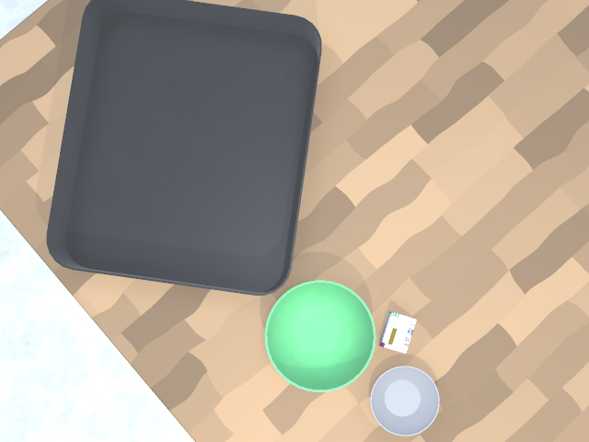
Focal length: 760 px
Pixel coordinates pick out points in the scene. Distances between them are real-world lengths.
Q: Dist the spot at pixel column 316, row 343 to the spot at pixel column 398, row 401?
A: About 14 centimetres
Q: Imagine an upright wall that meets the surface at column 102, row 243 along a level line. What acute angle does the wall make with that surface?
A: About 90°
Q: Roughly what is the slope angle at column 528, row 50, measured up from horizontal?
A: About 0°
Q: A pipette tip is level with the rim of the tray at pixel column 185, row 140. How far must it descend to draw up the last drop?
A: About 8 centimetres
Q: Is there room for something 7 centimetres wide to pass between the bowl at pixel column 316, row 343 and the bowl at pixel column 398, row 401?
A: No
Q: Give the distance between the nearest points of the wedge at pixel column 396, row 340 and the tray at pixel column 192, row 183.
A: About 15 centimetres
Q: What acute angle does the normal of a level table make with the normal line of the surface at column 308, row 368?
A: About 45°
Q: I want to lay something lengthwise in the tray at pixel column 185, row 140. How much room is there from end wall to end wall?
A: About 39 centimetres
